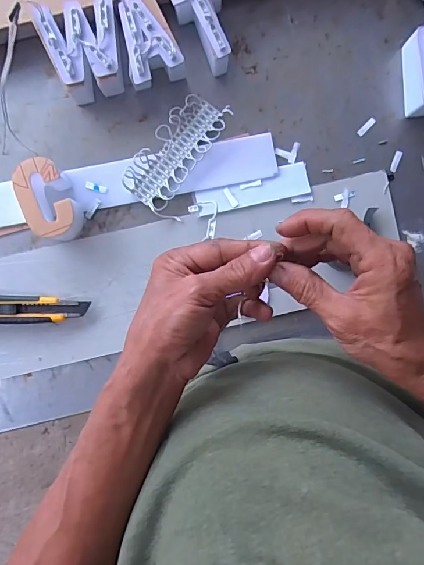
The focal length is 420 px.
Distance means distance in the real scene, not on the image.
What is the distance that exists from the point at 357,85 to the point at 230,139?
0.169 meters

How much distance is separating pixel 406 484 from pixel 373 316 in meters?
0.102

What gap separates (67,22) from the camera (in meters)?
0.443

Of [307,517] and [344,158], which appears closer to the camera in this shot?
[307,517]

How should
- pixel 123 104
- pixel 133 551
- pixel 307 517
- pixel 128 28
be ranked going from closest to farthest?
pixel 307 517 → pixel 133 551 → pixel 128 28 → pixel 123 104

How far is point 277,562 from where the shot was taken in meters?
0.227

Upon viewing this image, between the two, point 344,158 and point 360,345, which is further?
point 344,158

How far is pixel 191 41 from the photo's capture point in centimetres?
49.2

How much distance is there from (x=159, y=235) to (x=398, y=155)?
300 mm

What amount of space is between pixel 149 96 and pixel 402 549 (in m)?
0.485

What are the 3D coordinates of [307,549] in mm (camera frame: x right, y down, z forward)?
(53, 146, 225)

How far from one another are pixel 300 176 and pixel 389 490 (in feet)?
1.147

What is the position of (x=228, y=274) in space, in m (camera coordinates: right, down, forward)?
(0.012, -0.005, 0.291)

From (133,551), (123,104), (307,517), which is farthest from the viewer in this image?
(123,104)

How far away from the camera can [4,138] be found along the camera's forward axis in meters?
0.490

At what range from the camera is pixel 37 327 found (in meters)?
0.483

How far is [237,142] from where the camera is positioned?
48.4 centimetres

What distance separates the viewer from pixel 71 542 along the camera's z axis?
0.285 meters

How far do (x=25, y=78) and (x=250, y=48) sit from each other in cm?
26.0

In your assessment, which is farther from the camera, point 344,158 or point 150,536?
point 344,158

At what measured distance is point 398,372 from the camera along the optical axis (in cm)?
27.8

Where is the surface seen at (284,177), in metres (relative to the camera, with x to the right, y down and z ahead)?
(0.085, -0.123, 0.492)

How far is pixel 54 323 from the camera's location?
47.6 centimetres
